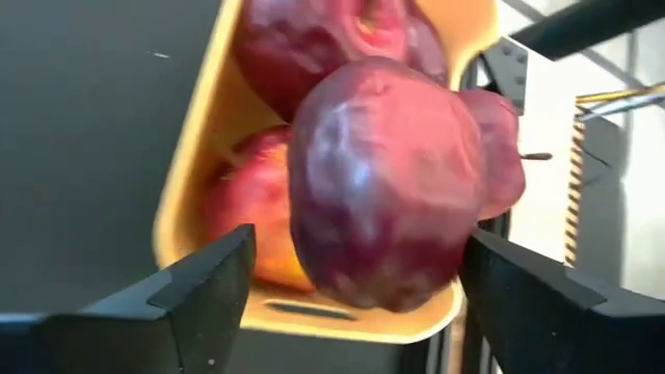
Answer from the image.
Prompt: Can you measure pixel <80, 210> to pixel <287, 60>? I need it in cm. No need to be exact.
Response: About 14 centimeters apart.

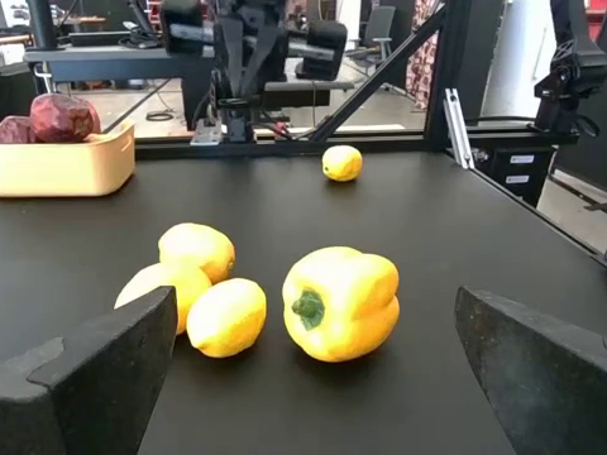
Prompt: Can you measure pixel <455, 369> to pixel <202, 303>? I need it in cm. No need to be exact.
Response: About 19 centimeters apart.

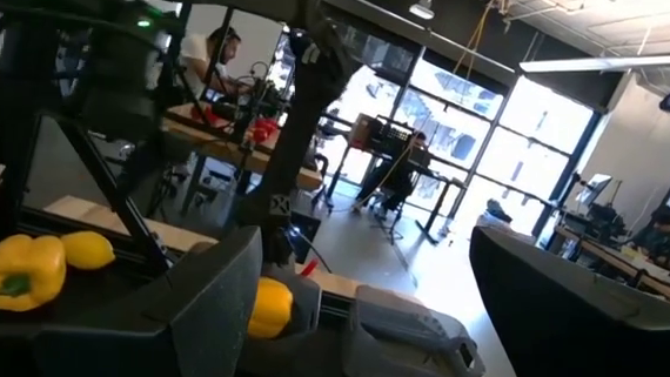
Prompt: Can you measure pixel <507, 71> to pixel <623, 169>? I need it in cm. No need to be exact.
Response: About 189 centimeters apart.

